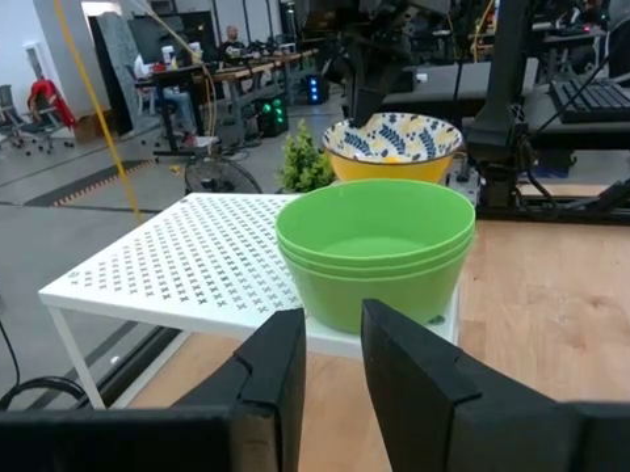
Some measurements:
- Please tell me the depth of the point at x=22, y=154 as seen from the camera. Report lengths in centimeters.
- 517.3 cm from the camera.
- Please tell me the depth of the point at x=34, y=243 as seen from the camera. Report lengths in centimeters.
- 298.9 cm from the camera.
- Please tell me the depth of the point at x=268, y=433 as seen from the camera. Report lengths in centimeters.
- 5.1 cm from the camera.
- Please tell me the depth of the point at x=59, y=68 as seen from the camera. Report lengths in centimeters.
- 516.7 cm from the camera.
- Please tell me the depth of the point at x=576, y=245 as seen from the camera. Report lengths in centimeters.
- 63.6 cm from the camera.
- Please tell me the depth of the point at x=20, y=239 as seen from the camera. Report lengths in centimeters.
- 309.5 cm from the camera.
